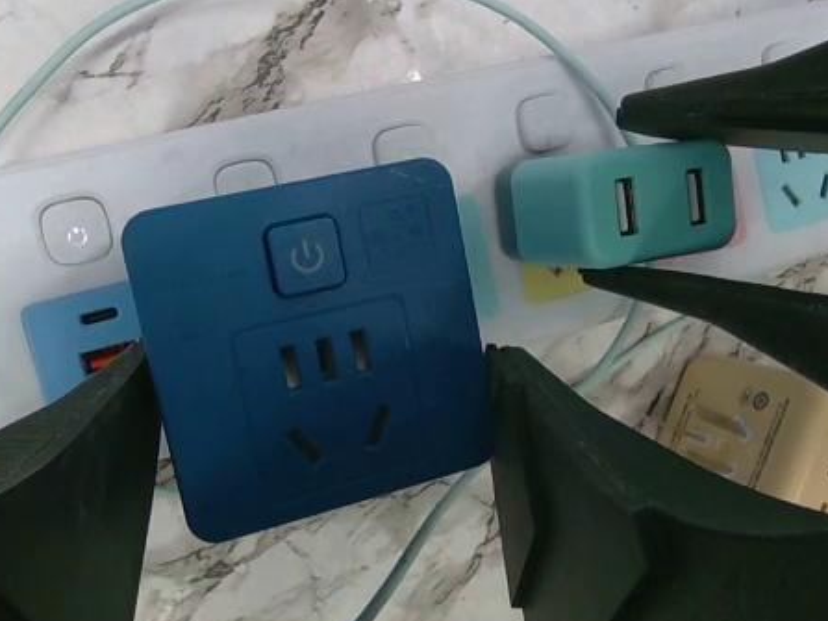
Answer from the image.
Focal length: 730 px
To push the blue adapter plug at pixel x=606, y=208 closer to the socket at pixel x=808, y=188, which way in the camera image should the gripper shove it, left or right?
Options: left | right
right
Which direction, left or right, would the socket need to go to end up on the other side of the blue adapter plug as seen by the camera?
Options: left | right
left
